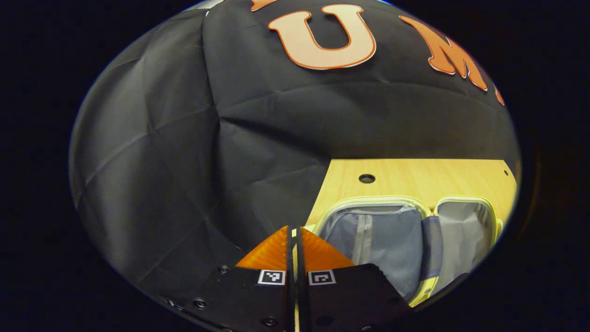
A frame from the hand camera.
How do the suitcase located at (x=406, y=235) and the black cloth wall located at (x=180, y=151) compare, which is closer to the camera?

the suitcase

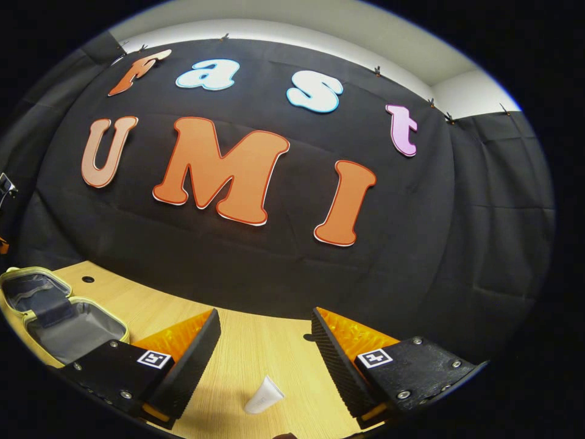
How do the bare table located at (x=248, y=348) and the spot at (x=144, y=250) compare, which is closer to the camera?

the bare table located at (x=248, y=348)

